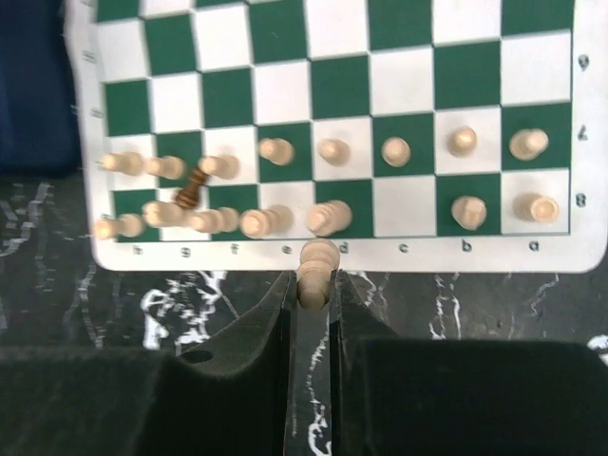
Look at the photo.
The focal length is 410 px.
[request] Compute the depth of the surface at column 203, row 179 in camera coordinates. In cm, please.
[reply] Approx. 27.2 cm.
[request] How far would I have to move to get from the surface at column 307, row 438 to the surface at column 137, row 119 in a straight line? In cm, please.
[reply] Approx. 24.7 cm.
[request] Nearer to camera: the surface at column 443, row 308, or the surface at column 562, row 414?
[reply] The surface at column 562, row 414.
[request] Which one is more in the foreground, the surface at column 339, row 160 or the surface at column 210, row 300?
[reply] The surface at column 339, row 160.
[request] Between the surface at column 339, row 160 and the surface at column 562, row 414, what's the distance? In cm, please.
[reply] Approx. 22.8 cm.
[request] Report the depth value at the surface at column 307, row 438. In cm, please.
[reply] Approx. 28.1 cm.
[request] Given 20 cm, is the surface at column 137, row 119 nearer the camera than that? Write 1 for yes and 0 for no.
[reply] 0
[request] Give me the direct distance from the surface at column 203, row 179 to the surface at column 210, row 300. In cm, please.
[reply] Approx. 8.4 cm.
